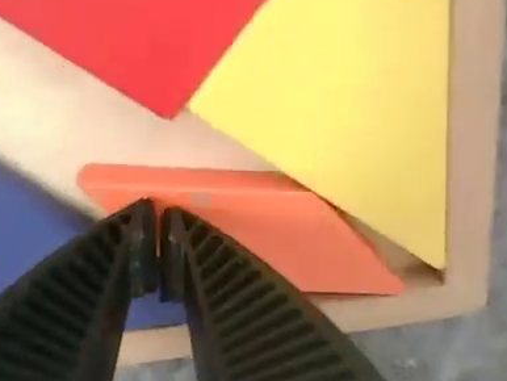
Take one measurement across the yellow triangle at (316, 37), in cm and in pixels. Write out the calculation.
Real size ~ 3.9 cm
Opposite edges: (238, 36), (448, 40)
Size in pixels = sqrt((448 - 238)**2 + (40 - 36)**2) = 210 px
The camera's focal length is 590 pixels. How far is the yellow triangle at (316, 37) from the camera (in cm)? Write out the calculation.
Distance from the camera = focal length * real size / size in pixels = 590 * 3.9 / 210 = 11.0 cm
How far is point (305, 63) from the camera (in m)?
0.11
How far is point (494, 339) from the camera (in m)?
0.15
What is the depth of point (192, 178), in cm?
12.8
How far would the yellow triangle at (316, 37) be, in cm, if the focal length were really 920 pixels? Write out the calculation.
Distance from the camera = focal length * real size / size in pixels = 920 * 3.9 / 210 = 17.1 cm
